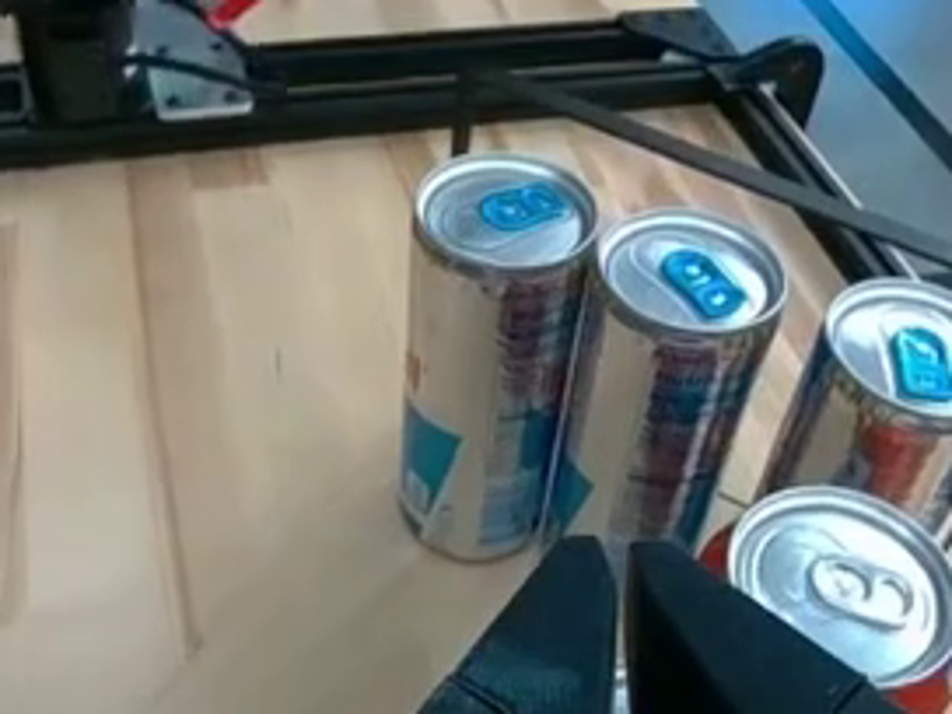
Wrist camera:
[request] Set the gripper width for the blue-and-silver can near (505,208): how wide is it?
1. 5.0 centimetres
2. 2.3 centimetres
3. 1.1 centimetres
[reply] 1
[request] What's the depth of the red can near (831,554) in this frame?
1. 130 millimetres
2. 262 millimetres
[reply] 2
